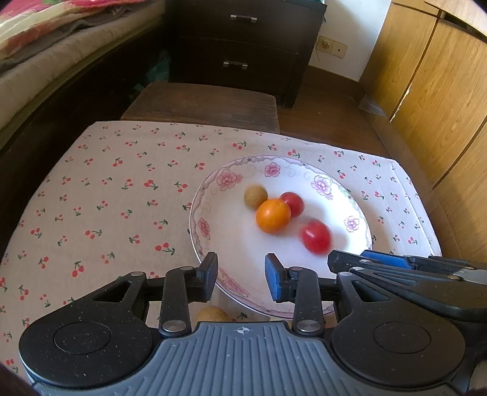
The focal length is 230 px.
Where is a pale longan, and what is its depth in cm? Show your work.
Location: (256, 194)
Opposite edges: (245, 204), (263, 187)
Size in pixels = √((263 − 245)² + (204 − 187)²) = 25 px
True size ≈ 2.7 cm
Depth = focal length × true size / size in pixels = 230 × 2.7 / 25 = 24.8 cm
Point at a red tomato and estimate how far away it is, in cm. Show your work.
Location: (293, 199)
Opposite edges: (286, 192), (300, 214)
Size in pixels = √((300 − 286)² + (214 − 192)²) = 26 px
True size ≈ 2.8 cm
Depth = focal length × true size / size in pixels = 230 × 2.8 / 26 = 24.8 cm
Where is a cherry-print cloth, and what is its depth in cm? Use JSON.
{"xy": [109, 213], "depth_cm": 21.9}
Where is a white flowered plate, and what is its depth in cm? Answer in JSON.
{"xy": [224, 227], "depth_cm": 22.7}
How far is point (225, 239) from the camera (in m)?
0.219
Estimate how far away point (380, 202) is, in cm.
29.8
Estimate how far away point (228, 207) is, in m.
0.240
